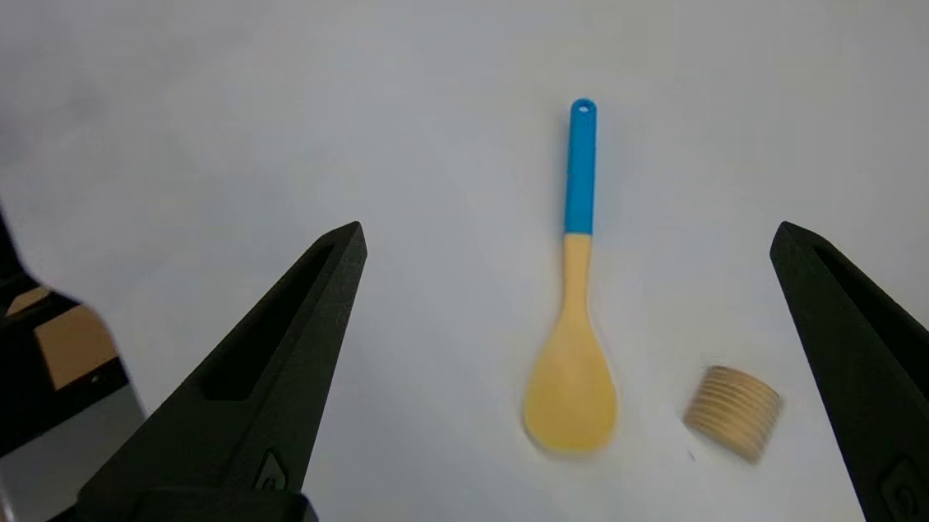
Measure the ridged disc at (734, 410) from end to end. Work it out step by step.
Actual size ≈ 3.4 cm
Endpoints: (717, 443), (753, 376)
Size in pixels = √((753 − 717)² + (443 − 376)²) = 76 px
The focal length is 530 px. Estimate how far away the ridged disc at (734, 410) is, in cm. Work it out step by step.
Depth = focal length × actual size ÷ size in pixels = 530 × 3.4 ÷ 76 = 23.7 cm
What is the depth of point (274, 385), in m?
0.08
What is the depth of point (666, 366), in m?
0.26
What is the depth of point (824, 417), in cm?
24.6
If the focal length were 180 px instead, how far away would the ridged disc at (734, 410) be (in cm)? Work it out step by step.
Depth = focal length × actual size ÷ size in pixels = 180 × 3.4 ÷ 76 = 8.1 cm
